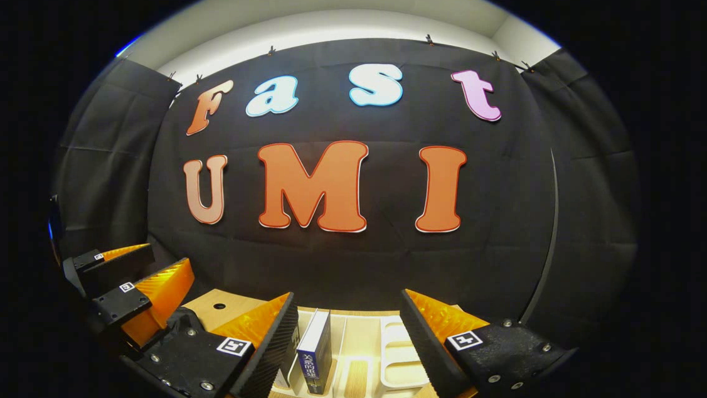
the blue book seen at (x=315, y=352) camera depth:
206 millimetres
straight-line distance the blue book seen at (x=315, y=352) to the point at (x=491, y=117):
834 millimetres
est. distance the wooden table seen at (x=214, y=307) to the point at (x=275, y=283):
311 millimetres
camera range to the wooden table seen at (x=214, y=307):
557 millimetres
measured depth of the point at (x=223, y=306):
580 millimetres
